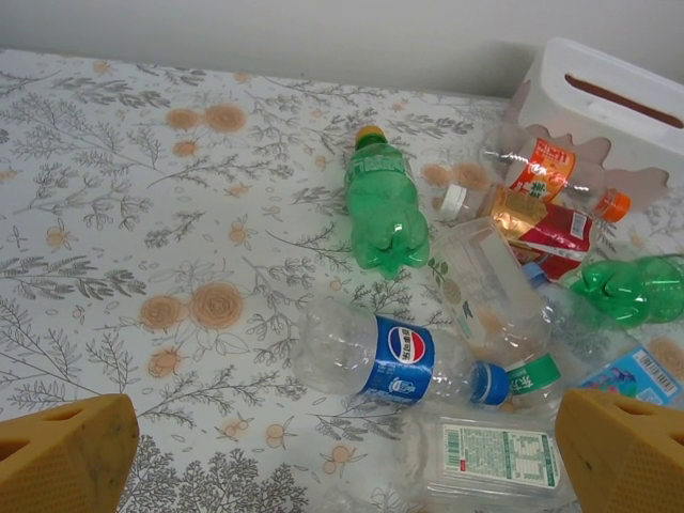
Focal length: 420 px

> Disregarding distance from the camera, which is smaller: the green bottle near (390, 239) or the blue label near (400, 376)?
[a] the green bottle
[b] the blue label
[b]
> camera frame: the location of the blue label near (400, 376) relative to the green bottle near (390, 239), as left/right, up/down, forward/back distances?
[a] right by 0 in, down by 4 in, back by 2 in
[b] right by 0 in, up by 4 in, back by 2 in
[a]
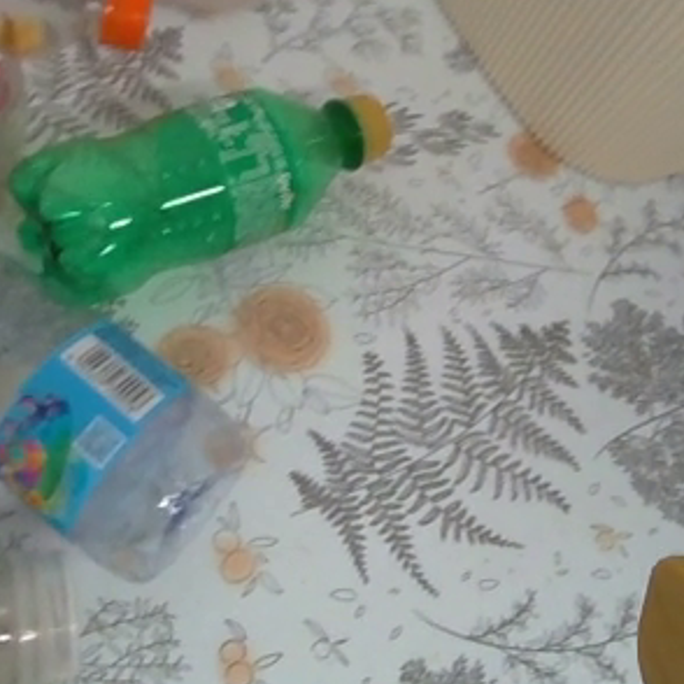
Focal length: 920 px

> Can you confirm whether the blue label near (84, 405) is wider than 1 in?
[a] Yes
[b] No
[a]
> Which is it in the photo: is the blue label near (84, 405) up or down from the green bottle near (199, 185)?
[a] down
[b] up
[a]
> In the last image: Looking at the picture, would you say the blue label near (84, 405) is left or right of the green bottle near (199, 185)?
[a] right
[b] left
[b]
